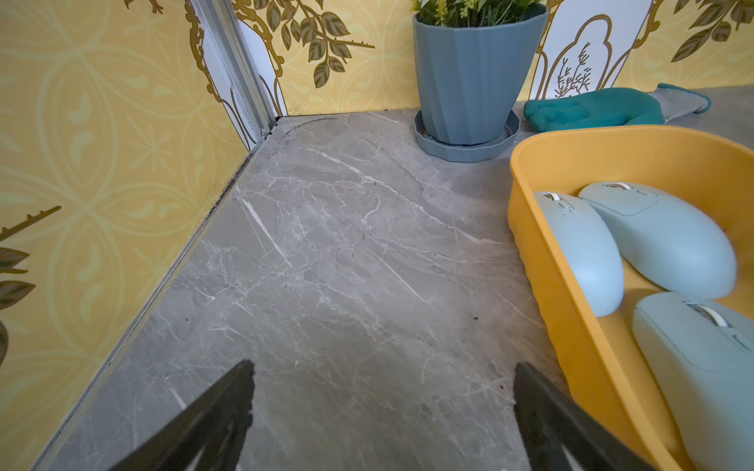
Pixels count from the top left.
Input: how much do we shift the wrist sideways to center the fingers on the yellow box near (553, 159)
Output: right by 15.2 centimeters
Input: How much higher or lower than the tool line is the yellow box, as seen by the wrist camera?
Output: up by 3.5 centimeters
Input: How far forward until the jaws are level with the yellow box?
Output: about 16.8 centimeters
